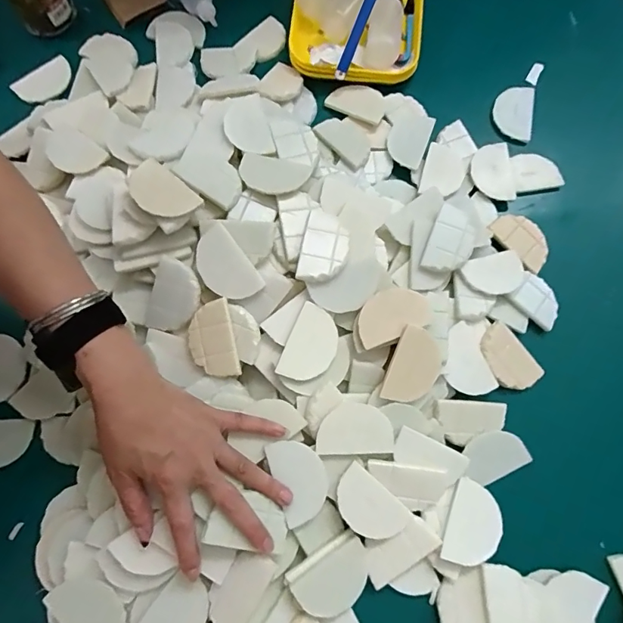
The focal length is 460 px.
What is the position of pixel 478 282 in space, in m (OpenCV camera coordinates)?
(0.163, -0.028, 0.451)

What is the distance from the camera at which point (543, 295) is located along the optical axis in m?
0.46

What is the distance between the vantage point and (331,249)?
0.41 meters

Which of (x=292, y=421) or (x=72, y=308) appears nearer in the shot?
(x=72, y=308)

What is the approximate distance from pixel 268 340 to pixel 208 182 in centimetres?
15.5

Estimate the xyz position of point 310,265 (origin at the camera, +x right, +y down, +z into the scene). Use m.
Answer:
(-0.002, -0.040, 0.404)

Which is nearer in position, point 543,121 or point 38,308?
point 38,308

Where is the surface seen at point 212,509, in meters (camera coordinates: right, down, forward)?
(-0.077, 0.154, 0.350)

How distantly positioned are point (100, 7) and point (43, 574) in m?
0.61

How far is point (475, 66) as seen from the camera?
23.06 inches

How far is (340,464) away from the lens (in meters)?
0.39

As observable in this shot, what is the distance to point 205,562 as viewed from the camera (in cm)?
35.6

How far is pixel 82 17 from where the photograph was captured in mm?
553

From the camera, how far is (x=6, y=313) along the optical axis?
0.45 m

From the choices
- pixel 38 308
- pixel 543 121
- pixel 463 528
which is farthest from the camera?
pixel 543 121

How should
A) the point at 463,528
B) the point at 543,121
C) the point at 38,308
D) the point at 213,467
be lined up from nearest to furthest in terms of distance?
the point at 38,308, the point at 213,467, the point at 463,528, the point at 543,121

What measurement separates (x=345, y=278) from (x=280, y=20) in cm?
36.7

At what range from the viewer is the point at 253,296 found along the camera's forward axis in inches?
16.27

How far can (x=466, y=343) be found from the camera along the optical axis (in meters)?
0.44

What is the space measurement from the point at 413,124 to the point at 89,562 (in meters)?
0.53

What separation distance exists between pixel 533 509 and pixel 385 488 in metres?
0.15

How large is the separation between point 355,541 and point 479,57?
1.943 feet
